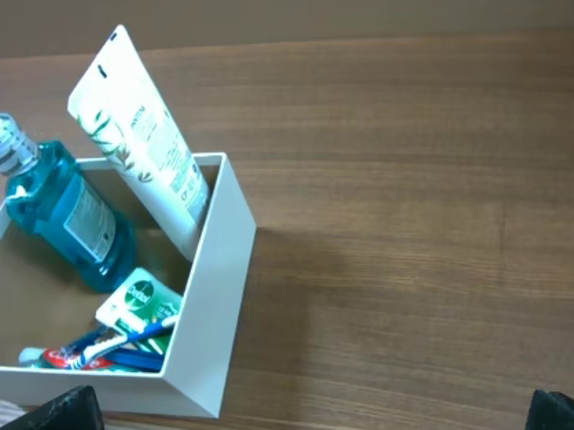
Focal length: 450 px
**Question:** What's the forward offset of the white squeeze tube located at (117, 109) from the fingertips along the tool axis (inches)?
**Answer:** 8.1 in along the approach axis.

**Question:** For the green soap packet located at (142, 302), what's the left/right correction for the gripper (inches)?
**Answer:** For the green soap packet located at (142, 302): 6.2 in to the left.

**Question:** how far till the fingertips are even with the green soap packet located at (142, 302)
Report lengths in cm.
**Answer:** Around 25.0 cm forward.

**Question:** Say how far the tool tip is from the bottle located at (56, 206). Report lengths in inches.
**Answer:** 12.8 in in a straight line.

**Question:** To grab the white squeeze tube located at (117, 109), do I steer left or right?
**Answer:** That's left.

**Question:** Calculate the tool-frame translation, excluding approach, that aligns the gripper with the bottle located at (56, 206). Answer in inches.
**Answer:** To line the gripper up with the bottle located at (56, 206) in its own frame, it should move 8.1 in to the left and 1.7 in down.

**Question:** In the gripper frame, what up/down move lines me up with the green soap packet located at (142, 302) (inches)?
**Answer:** For the arm to point straight at the green soap packet located at (142, 302), its up/down shift in the gripper's own frame is 5.1 in down.

